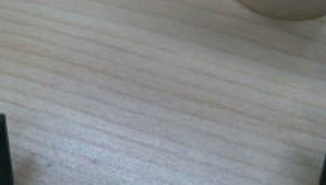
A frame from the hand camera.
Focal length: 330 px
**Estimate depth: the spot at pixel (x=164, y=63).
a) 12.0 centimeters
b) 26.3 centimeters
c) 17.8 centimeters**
a)

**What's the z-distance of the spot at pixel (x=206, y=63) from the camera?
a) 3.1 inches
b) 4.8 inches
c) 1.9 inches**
b)

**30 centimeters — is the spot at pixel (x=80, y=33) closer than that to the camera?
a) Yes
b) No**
a)

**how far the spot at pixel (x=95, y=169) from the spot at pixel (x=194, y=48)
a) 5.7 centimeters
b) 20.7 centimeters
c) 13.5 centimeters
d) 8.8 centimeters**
a)

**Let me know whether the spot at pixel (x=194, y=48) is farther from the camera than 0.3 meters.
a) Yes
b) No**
b)

